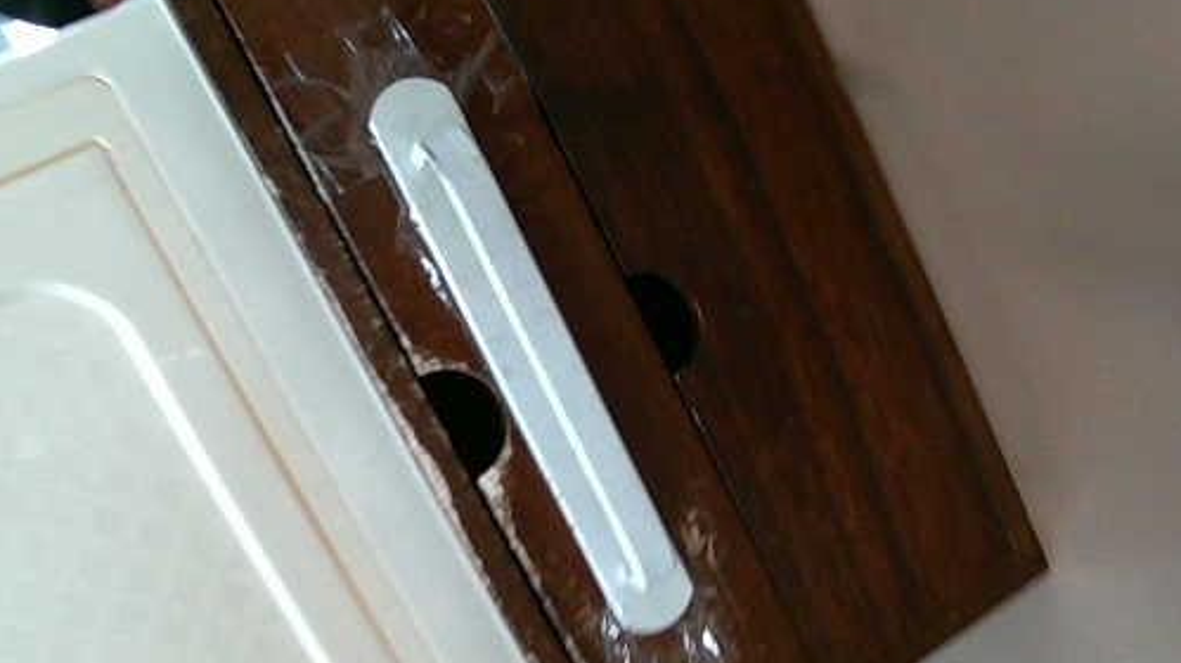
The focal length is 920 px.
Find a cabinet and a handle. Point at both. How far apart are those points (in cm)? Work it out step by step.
Cabinet: pixel (93, 512), depth ≈ 30.4 cm
Handle: pixel (519, 346), depth ≈ 31.2 cm
Difference across the image ≈ 15.2 cm
Depth difference = 31.2 - 30.4 = 0.8 cm
Straight-line distance = √(difference across the image² + depth difference²) = √(15.2² + 0.8²) = 15.2 cm
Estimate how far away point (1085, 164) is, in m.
0.287
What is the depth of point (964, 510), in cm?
37.8
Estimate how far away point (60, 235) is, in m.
0.296
